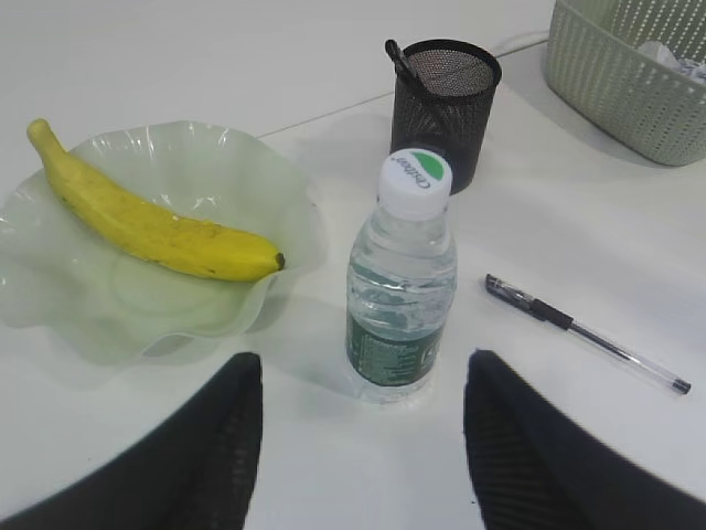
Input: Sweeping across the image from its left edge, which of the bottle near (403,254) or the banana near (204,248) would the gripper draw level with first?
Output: the banana
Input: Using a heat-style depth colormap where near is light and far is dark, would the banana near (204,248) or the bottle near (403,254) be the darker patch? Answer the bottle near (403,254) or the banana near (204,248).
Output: the banana
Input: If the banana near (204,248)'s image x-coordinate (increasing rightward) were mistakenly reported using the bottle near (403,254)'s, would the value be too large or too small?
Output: too large
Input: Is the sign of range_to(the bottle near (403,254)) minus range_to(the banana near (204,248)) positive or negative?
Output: negative
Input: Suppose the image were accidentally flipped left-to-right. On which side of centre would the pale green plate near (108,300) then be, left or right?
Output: right
